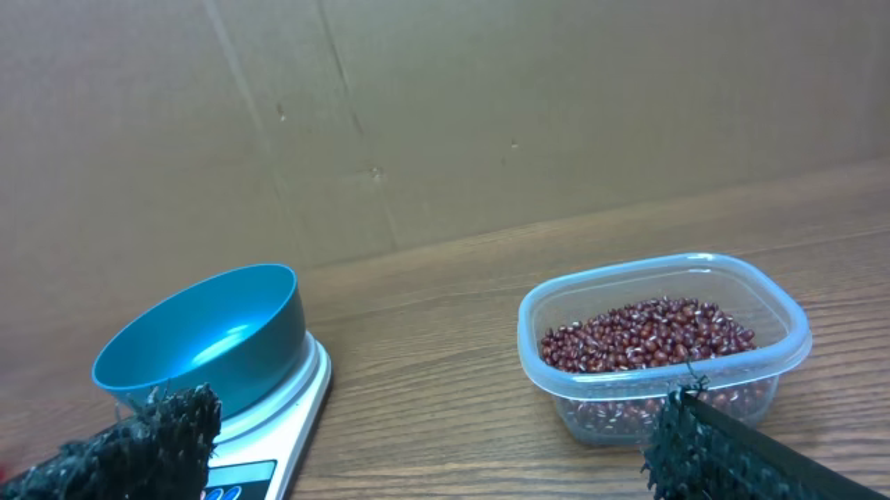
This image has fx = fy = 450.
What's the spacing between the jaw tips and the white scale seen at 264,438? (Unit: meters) 0.307 m.
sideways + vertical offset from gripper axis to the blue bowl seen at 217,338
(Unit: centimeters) 22.3 cm left / 19.5 cm down.
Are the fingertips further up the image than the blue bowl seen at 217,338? No.
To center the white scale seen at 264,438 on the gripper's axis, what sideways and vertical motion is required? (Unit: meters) 0.137 m left / 0.206 m down.
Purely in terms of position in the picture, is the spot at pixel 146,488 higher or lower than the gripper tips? Lower.
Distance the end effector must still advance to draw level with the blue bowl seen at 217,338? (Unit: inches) 11.6 in.
